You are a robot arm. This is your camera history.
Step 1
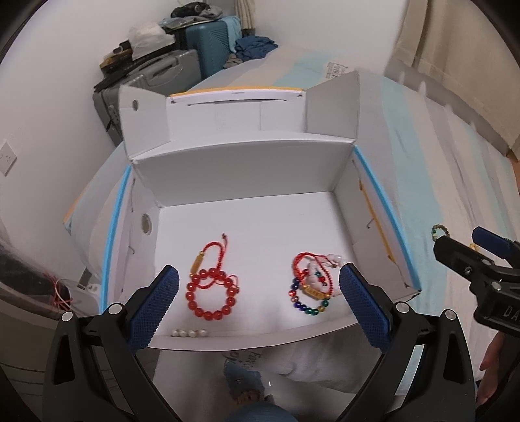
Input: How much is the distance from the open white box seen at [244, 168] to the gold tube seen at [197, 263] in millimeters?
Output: roughly 157 millimetres
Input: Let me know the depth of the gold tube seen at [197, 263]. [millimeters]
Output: roughly 281 millimetres
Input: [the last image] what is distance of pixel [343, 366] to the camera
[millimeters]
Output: roughly 210 millimetres
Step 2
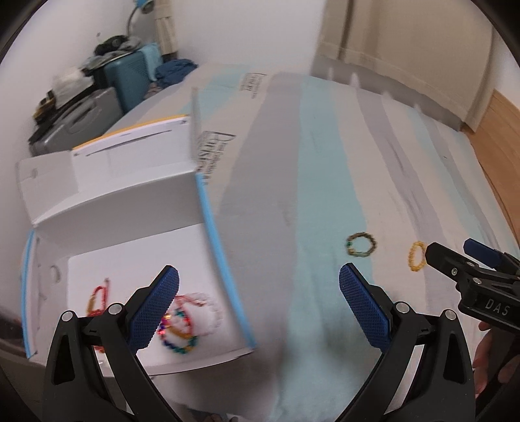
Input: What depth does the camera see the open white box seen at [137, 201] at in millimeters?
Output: roughly 256 millimetres
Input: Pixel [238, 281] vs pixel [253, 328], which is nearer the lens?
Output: pixel [253, 328]
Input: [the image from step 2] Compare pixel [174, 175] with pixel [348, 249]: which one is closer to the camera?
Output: pixel [174, 175]
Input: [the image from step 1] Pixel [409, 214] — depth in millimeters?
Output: roughly 340 millimetres
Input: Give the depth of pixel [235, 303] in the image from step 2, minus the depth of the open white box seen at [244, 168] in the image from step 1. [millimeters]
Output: -124 millimetres
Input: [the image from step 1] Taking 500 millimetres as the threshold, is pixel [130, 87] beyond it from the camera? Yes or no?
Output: no
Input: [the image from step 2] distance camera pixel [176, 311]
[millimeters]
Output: roughly 248 millimetres
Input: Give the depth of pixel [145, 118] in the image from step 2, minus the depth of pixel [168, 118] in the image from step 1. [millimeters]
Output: 205 millimetres
